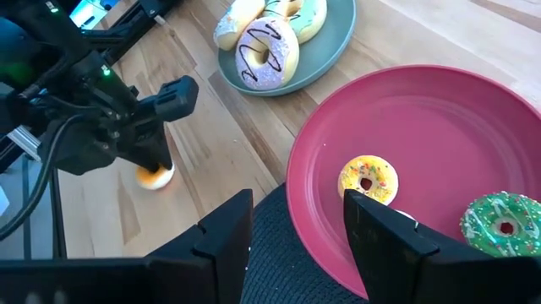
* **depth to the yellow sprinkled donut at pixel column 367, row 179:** 23.8 centimeters
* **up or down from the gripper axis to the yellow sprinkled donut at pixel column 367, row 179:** Down
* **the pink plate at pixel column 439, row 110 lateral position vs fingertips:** Right by 13.6 centimeters
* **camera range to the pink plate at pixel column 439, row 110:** 24.2 centimeters
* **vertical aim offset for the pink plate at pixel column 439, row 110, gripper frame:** Up by 0.6 centimeters
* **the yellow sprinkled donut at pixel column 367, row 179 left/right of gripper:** Right
